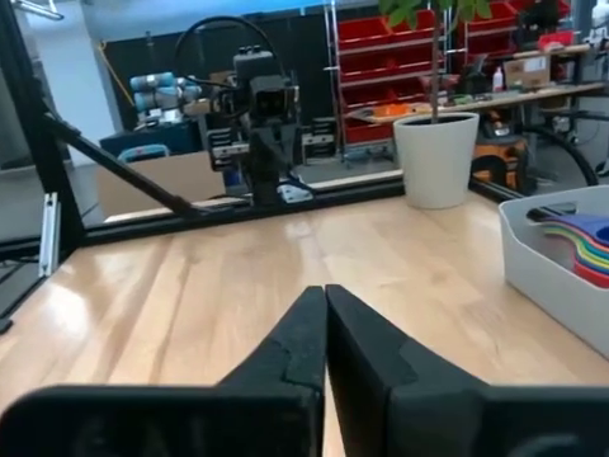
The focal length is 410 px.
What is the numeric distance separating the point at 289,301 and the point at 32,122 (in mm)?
564

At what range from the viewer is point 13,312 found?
472 mm

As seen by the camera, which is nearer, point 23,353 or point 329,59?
point 23,353

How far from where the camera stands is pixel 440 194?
67.0 cm

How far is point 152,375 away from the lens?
34.9 cm

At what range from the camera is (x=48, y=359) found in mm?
377

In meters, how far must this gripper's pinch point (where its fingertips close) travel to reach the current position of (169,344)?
0.33

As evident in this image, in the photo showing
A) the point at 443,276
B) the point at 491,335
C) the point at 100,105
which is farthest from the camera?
the point at 100,105

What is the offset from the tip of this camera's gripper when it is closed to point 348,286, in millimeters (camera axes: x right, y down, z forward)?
(45, 46, 361)

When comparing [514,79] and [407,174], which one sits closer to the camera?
[407,174]

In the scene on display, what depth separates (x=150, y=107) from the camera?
2.79 meters

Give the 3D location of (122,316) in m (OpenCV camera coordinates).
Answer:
(-0.203, 0.098, 0.444)

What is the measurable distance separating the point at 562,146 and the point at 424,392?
3853mm

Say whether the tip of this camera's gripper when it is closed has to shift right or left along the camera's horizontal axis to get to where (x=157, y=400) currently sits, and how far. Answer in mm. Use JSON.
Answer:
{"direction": "left", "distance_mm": 16}

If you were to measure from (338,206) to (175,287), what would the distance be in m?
0.34

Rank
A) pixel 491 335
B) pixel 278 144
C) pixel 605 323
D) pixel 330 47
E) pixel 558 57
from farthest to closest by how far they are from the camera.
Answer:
pixel 330 47
pixel 558 57
pixel 278 144
pixel 491 335
pixel 605 323

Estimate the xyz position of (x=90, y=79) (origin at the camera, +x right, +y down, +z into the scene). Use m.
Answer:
(-2.267, -1.581, 4.198)

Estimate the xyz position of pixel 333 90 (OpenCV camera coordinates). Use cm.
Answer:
(27.5, -135.8, 407.4)

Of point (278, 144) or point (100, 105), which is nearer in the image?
point (278, 144)

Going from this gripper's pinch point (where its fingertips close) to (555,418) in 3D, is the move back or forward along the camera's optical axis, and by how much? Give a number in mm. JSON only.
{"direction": "back", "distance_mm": 73}

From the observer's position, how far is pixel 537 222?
0.46 metres

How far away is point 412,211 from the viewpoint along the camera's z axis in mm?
677

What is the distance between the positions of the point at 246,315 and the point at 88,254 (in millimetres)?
351

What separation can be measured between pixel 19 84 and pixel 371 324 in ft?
2.60

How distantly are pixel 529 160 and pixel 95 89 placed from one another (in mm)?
4301

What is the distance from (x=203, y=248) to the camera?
2.004ft

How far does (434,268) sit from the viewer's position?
1.617 ft
